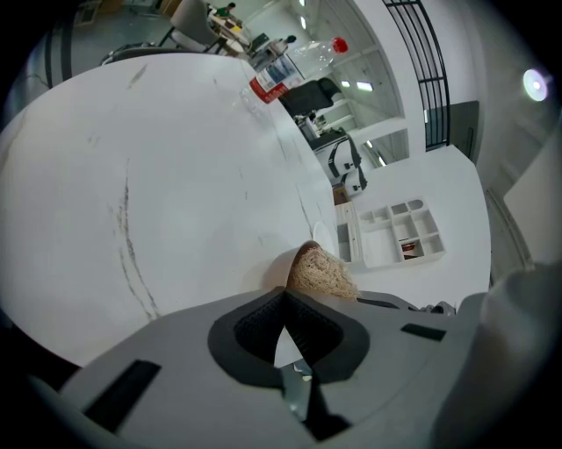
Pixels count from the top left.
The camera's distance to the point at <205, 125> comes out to 136 mm.
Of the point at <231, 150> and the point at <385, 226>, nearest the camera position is the point at <231, 150>.
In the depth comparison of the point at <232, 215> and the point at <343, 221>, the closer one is the point at <232, 215>.
